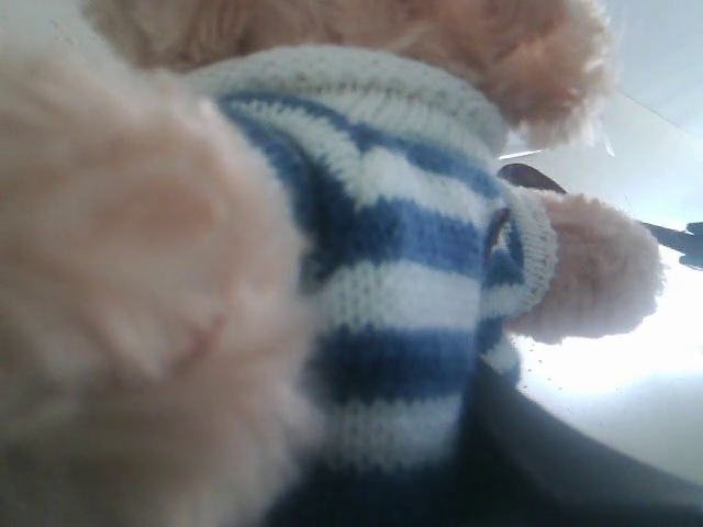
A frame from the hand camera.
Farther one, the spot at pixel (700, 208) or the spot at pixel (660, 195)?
The spot at pixel (700, 208).
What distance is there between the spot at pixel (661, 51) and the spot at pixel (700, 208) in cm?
36.3 cm.
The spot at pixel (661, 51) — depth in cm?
107.2 cm.
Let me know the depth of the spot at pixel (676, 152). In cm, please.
130.9 cm.
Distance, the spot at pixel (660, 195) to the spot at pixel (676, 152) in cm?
37.8 cm.
